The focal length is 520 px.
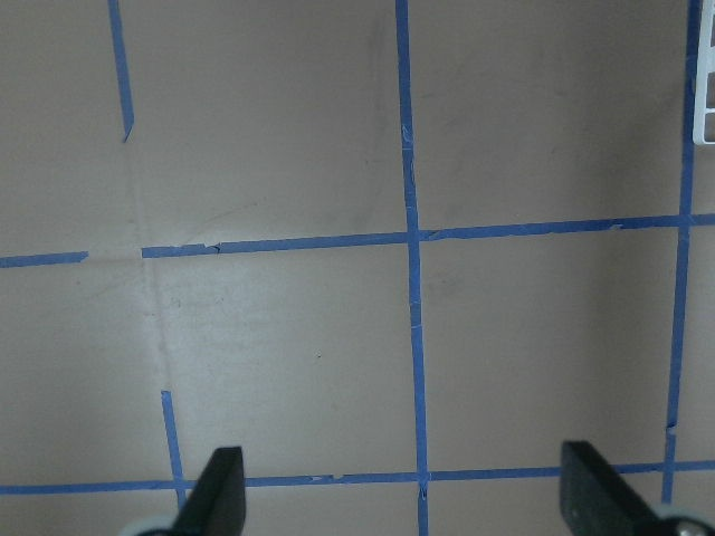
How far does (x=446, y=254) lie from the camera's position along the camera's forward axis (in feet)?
1.542

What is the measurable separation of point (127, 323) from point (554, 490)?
446mm

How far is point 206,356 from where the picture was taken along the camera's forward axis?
0.499 m

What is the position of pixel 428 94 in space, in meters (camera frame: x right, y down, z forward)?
(0.059, -0.148, 0.443)

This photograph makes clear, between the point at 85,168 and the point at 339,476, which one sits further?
the point at 339,476

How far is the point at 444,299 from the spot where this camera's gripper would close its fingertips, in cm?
32.6

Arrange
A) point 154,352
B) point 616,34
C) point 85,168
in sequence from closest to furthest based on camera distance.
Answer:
point 616,34 → point 85,168 → point 154,352

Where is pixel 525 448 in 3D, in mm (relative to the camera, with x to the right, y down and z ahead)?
(161, 175, 504)

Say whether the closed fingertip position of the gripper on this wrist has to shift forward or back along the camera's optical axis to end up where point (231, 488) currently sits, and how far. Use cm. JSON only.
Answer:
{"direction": "back", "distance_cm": 2.8}

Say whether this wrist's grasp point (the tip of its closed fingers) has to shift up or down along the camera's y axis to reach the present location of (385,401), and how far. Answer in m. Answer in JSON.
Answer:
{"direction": "down", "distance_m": 0.071}

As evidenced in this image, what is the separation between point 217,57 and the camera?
0.444 m

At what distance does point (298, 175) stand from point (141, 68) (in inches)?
6.41

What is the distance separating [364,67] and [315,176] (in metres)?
0.101

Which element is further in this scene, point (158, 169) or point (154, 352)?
point (154, 352)

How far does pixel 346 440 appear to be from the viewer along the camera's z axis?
0.510m

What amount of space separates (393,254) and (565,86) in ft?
0.666

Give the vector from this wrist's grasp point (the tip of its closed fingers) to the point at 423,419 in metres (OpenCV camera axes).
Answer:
(0.050, 0.089, 0.342)

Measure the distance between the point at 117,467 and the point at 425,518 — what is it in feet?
1.036

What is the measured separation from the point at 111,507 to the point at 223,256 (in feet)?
0.975

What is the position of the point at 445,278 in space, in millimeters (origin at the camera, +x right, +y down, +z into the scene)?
(78, 10, 474)

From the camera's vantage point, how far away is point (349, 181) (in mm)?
461

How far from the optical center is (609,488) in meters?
0.117

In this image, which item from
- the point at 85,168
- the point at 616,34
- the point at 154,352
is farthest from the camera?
the point at 154,352

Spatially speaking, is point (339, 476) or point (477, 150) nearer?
point (477, 150)

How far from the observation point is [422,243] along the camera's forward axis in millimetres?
469

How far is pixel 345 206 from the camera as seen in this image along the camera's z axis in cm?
46.5

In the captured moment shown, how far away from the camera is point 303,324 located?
0.488 metres
